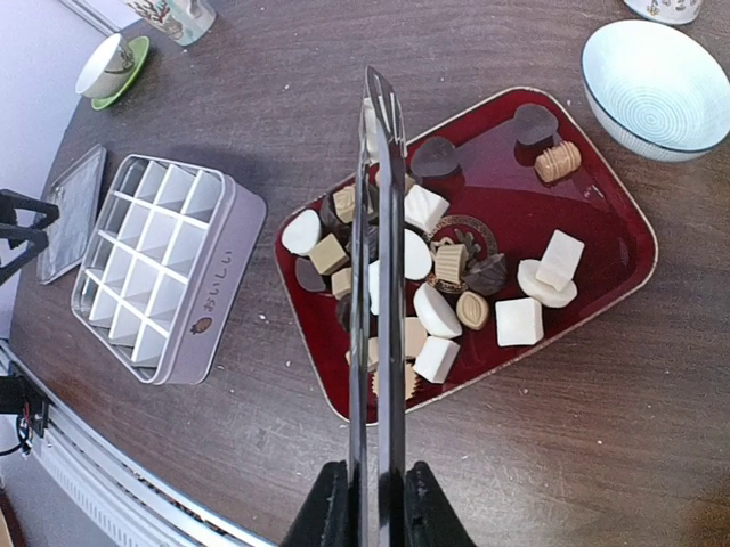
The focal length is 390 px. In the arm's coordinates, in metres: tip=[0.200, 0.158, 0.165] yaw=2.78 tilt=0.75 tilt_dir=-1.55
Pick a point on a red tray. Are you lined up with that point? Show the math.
Red tray: at (502, 184)
Going straight down, the gripper lands at: (376, 477)
Gap right in the picture ≈ 0.044 m
Gap up in the picture ≈ 0.155 m
Picture right, in the arm's axes = (cos(yaw), sin(yaw)) = (cos(2.78), sin(2.78)) = (-0.935, 0.354)
Picture up, in the arm's axes = (-sin(yaw), cos(yaw)) = (-0.354, -0.935)
Move = gap right × picture right + gap up × picture up = 0.044 × (-0.935, 0.354) + 0.155 × (-0.354, -0.935) = (-0.096, -0.129) m
New position = tip + move = (0.200, 0.158) + (-0.096, -0.129) = (0.104, 0.029) m
Length of the move = √((-0.096)² + (-0.129)²) = 0.161 m
Lined up (within 0.02 m)? 0.161 ≥ 0.02, so no
